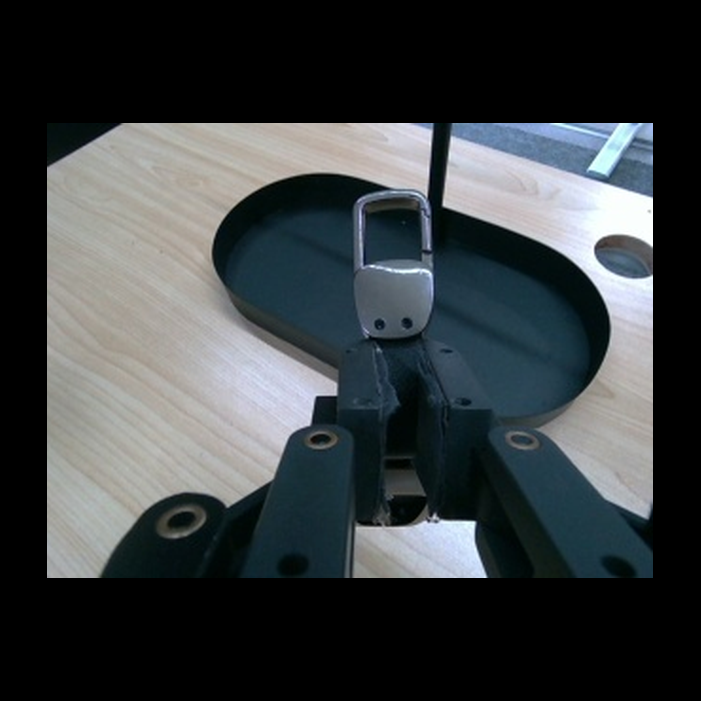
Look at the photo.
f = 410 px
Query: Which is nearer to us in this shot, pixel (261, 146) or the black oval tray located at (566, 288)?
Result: the black oval tray located at (566, 288)
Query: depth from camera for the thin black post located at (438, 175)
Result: 28.5 centimetres
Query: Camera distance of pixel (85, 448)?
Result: 27.0 centimetres
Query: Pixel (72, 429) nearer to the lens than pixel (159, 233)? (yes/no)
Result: yes
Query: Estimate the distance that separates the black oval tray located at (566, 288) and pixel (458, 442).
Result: 26.8 centimetres
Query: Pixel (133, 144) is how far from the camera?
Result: 46.5 centimetres
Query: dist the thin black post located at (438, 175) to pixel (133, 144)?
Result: 37.0 centimetres
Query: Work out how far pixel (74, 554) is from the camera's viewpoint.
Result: 23.6 centimetres
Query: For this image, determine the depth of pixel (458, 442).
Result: 7.7 centimetres
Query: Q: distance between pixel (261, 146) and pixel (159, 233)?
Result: 15.4 centimetres
